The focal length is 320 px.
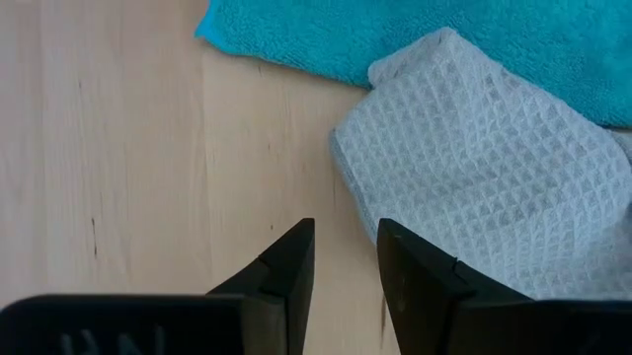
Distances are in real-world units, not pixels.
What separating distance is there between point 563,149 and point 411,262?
0.418 ft

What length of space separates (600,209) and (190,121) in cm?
21.7

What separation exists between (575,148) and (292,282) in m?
0.159

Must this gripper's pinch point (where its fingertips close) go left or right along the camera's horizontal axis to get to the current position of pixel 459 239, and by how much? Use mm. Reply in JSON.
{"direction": "right", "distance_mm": 59}

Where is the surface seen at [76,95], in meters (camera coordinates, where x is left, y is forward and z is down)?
(0.142, 0.186, -0.050)

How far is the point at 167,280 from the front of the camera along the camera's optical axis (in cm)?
18.1

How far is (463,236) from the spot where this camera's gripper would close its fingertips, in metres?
0.076

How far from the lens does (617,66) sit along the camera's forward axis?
183 mm

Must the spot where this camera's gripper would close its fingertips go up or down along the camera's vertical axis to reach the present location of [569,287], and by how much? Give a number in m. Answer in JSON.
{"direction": "down", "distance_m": 0.039}

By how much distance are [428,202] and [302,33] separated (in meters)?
0.114

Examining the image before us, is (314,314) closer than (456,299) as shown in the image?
No

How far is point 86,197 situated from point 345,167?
5.89 inches

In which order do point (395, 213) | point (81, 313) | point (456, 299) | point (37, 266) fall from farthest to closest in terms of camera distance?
point (37, 266)
point (395, 213)
point (456, 299)
point (81, 313)

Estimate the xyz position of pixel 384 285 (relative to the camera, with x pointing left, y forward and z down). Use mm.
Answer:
(-20, 96, 32)

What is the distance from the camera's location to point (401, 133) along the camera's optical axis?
162 millimetres

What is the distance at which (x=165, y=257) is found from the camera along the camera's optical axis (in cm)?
18.2

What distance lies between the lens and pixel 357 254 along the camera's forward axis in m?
0.185

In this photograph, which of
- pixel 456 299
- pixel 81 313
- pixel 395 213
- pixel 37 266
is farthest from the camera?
pixel 37 266

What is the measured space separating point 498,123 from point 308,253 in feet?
0.418

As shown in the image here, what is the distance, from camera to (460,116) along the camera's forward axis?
0.152 meters

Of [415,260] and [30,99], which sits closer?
[415,260]

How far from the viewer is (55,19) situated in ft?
0.618

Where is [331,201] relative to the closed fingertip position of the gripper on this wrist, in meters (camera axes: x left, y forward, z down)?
(0.003, 0.077, -0.007)

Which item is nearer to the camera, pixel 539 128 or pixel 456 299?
pixel 456 299

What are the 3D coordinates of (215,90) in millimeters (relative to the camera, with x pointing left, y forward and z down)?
(61, 189, -53)

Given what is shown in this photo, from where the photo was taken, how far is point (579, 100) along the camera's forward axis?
184 mm

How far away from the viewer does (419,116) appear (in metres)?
0.157
